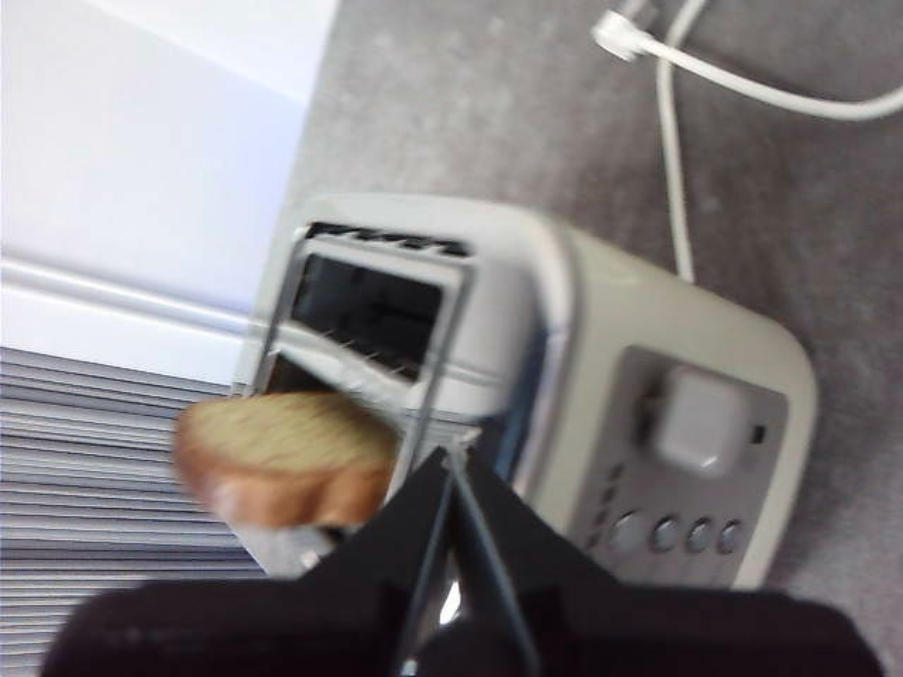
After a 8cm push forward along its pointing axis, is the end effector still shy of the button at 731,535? yes
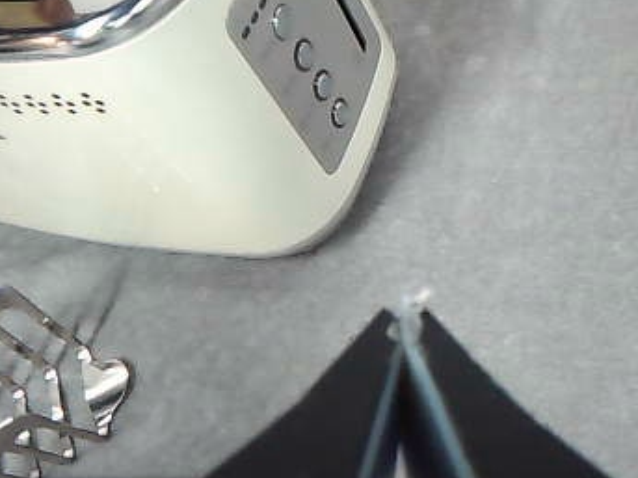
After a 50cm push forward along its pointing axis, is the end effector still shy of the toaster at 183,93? no
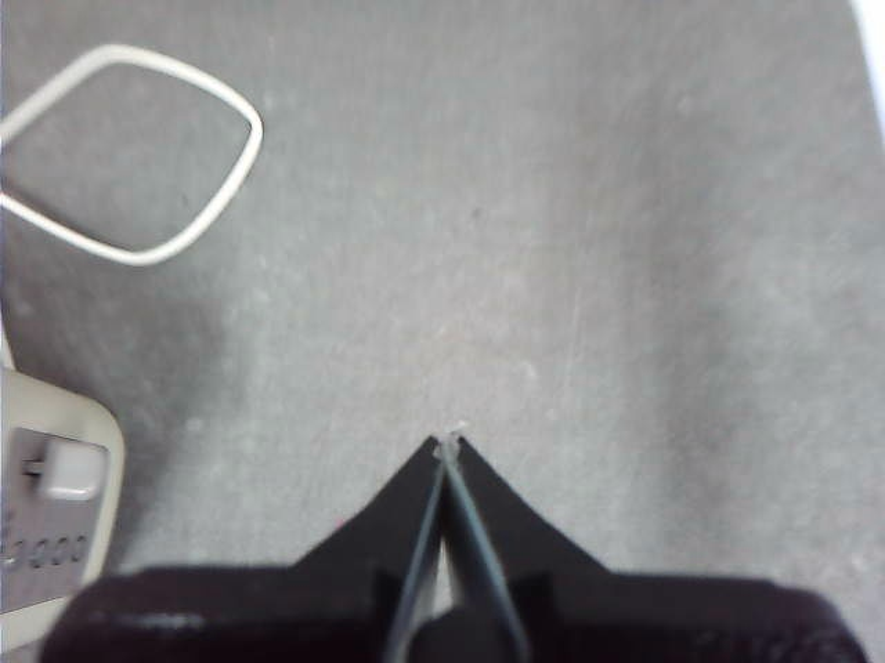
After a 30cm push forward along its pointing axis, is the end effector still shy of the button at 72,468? no
